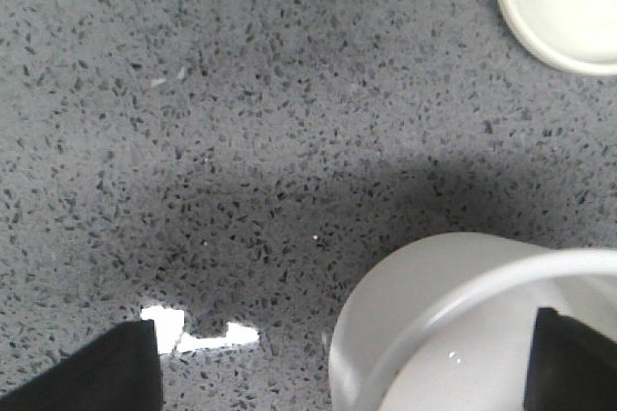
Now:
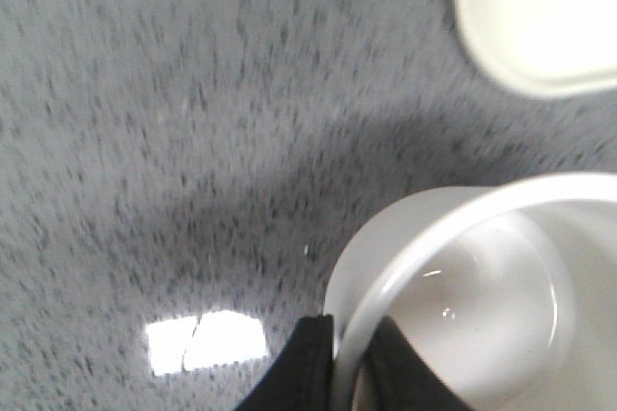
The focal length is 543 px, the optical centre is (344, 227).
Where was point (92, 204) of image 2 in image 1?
[74, 179]
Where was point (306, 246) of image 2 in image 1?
[316, 233]
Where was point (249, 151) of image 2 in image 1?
[253, 126]
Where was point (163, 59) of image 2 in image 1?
[160, 17]
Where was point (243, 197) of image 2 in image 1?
[246, 177]
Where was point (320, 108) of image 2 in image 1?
[334, 81]
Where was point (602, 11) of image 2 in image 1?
out of view
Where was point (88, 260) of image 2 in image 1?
[67, 242]
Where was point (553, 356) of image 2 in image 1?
hidden
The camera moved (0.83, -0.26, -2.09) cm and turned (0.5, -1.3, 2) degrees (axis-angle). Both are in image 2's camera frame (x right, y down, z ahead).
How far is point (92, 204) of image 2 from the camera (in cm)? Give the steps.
In image 1: (74, 179)
Lens distortion: small
Corrected for the turn = (74, 179) rotated by (-0.5, 1.3, -2) degrees = (88, 193)
Disparity in y = 193 − 204 = -11 px
Pixels from centre = 193 − 227 = -34 px
Depth = (focal length × move down − pixels from centre × move ahead) ÷ disparity = (543 × (-0.26) − (-34) × (-2.09)) ÷ (-11) = (-141.18 − 71.06) ÷ (-11) = -212.24 ÷ (-11) = 19.3 cm
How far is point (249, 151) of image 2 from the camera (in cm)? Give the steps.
In image 1: (253, 126)
Lens distortion: small
Corrected for the turn = (253, 126) rotated by (-0.5, 1.3, -2) degrees = (262, 134)
Disparity in y = 134 − 151 = -17 px
Pixels from centre = 134 − 227 = -93 px
Depth = (focal length × move down − pixels from centre × move ahead) ÷ disparity = (543 × (-0.26) − (-93) × (-2.09)) ÷ (-17) = (-141.18 − 194.37) ÷ (-17) = -335.55 ÷ (-17) = 19.7 cm
